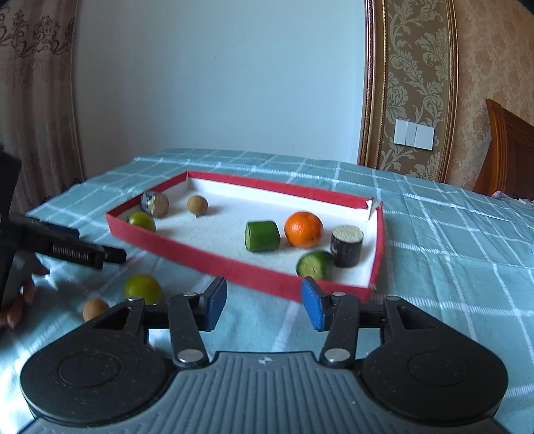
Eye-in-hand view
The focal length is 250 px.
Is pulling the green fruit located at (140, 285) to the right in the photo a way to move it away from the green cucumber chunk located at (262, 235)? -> no
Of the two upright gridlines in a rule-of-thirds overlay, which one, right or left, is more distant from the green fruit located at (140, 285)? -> right
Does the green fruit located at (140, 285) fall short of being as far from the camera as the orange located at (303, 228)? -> yes
